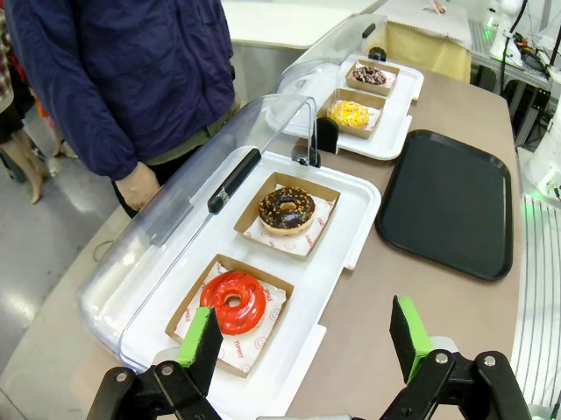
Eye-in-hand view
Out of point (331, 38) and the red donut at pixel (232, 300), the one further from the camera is point (331, 38).
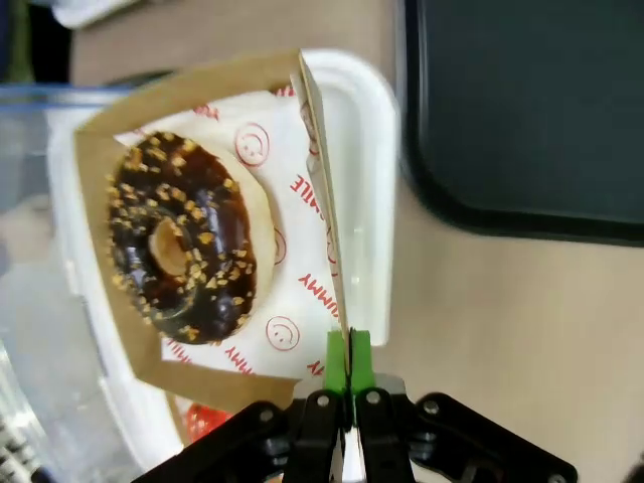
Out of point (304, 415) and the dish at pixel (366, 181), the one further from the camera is the dish at pixel (366, 181).
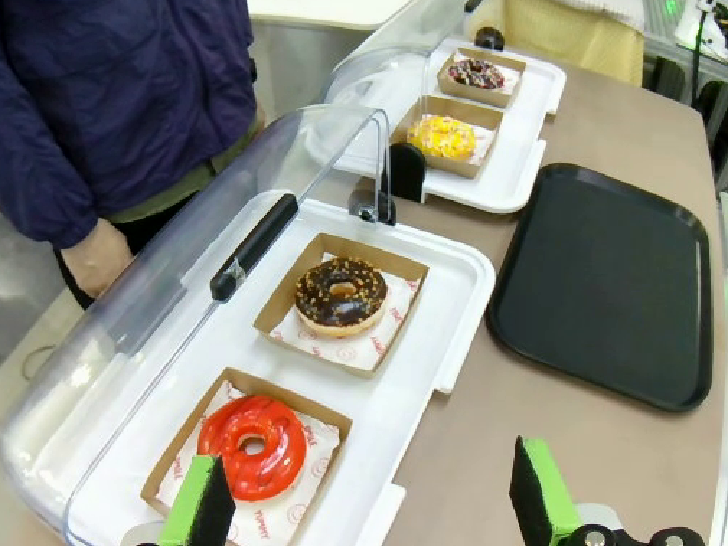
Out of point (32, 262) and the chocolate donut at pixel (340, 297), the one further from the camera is point (32, 262).
